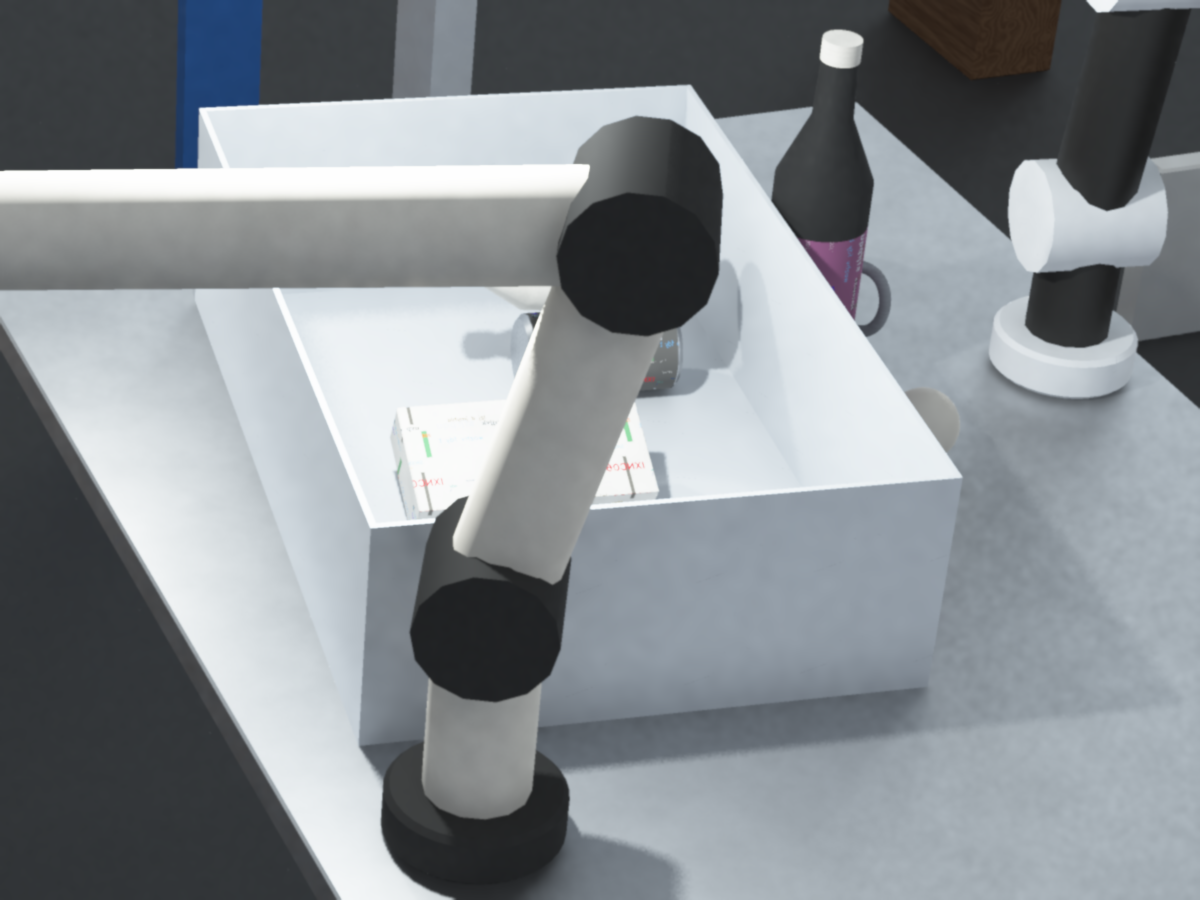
sensor-to-surface at (886, 377) distance:
2.27 metres
depth reading for the surface at (394, 283):
1.85 metres
deeper object, the surface at (547, 8) vs the surface at (834, 384):
the surface at (547, 8)
the surface at (786, 582) camera range:
2.17 metres
camera depth of the surface at (264, 474):
2.39 metres
